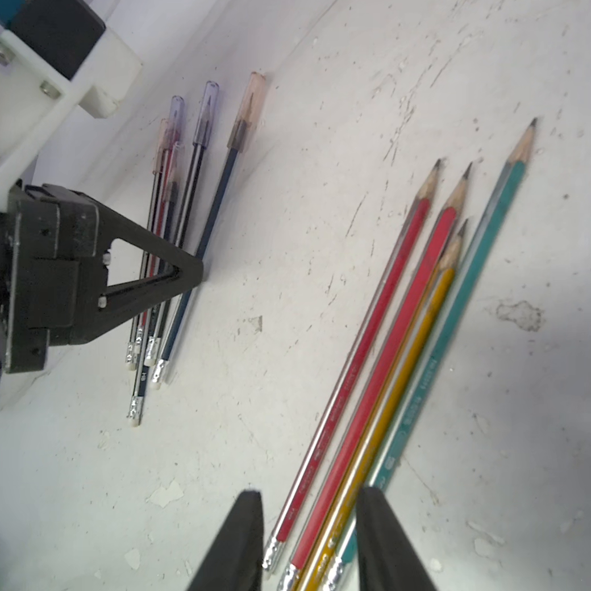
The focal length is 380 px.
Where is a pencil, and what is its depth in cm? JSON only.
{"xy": [423, 198], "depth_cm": 15.8}
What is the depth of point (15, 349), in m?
0.171
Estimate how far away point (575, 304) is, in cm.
12.3
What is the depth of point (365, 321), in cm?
16.4
